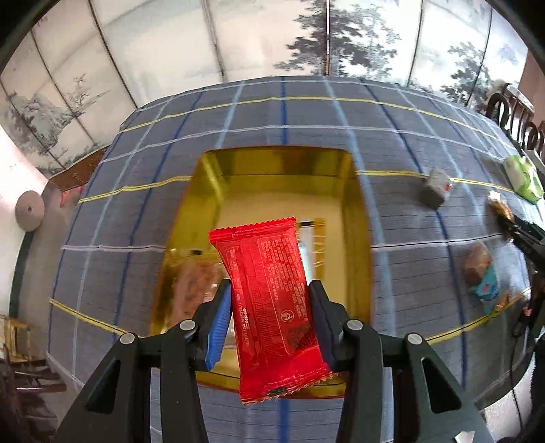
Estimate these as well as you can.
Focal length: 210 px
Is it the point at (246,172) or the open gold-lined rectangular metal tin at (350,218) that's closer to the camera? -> The open gold-lined rectangular metal tin at (350,218)
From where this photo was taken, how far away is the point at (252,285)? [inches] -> ~4.5 in
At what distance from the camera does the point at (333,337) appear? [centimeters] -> ~7.1 cm
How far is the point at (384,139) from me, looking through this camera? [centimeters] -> ~28.6 cm
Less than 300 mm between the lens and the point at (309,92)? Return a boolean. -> False
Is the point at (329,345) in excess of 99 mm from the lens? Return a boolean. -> False
